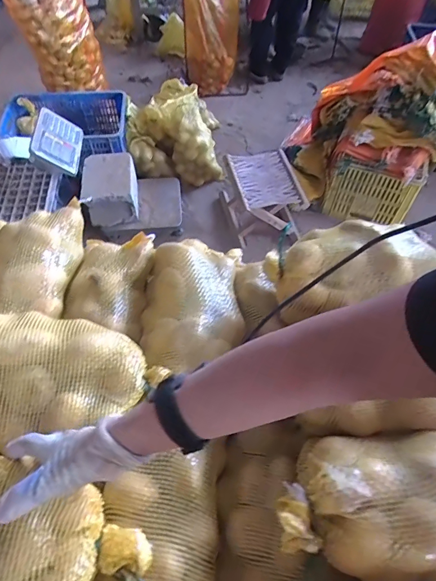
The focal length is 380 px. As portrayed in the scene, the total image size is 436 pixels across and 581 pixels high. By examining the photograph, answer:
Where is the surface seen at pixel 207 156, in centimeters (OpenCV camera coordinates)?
(-4.6, -59.8, 169.5)

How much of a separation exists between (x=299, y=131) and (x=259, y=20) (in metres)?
0.74

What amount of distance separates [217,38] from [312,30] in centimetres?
59.2

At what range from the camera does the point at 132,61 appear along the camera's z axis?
242.9 centimetres

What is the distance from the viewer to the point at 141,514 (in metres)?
0.47

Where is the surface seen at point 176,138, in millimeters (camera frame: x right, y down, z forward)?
(-187, -678, 1699)

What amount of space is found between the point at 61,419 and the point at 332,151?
1530 millimetres

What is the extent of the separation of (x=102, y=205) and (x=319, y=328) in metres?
1.32

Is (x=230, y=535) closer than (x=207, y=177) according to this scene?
Yes

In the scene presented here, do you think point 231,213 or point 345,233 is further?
point 231,213

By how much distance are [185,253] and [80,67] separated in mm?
1474

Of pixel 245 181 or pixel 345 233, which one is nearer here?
pixel 345 233

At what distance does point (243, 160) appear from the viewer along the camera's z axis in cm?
155.1

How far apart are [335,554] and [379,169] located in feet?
4.44

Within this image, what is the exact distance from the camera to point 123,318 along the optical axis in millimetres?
678

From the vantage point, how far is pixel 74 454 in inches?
13.79

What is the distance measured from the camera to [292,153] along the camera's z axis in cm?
193.3

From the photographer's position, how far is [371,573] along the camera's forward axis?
1.336 ft

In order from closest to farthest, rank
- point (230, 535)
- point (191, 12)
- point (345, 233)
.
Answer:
point (230, 535), point (345, 233), point (191, 12)

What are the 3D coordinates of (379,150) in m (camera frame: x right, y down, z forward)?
(0.622, -0.537, 1.461)

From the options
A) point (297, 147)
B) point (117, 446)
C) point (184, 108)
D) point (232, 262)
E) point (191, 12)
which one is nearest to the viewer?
point (117, 446)

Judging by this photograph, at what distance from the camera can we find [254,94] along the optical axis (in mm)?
2215

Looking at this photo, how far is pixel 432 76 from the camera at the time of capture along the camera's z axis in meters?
1.34
